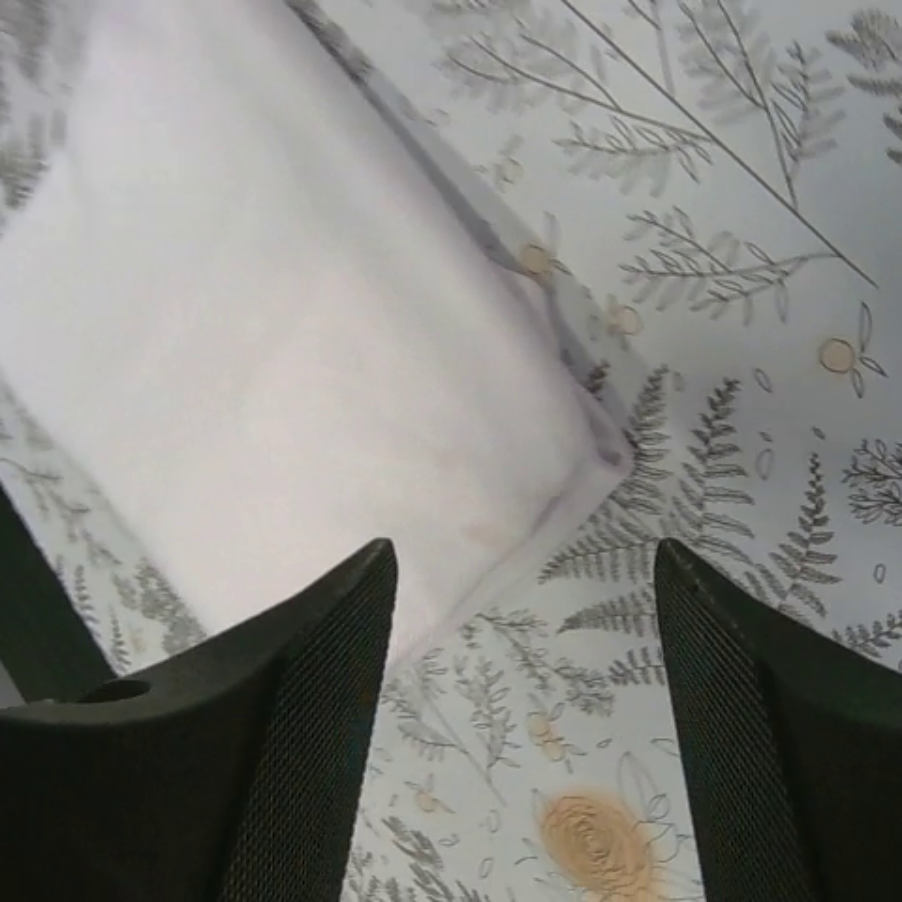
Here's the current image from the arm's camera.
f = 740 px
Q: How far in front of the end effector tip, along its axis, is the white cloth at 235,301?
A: Roughly 13 cm.
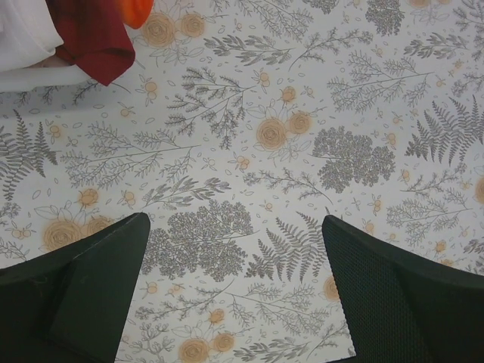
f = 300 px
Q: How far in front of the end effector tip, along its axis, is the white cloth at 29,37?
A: Roughly 10 cm.
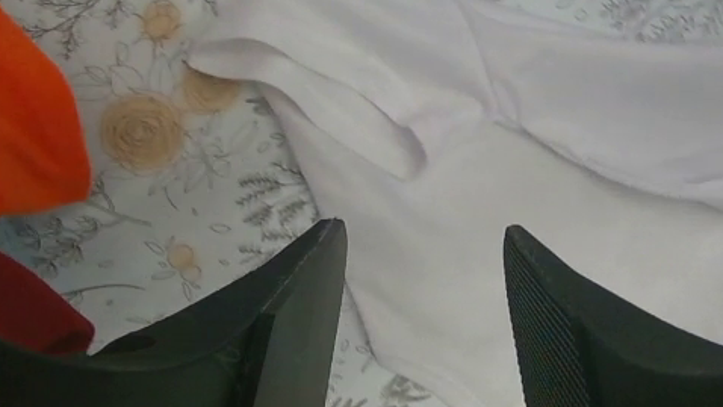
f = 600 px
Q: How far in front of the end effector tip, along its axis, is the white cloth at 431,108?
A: Roughly 14 cm.
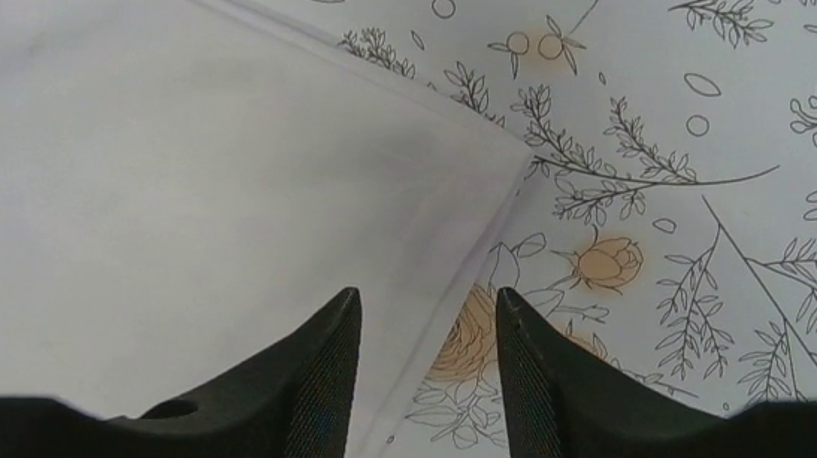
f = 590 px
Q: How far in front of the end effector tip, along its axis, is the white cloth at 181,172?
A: Roughly 5 cm.
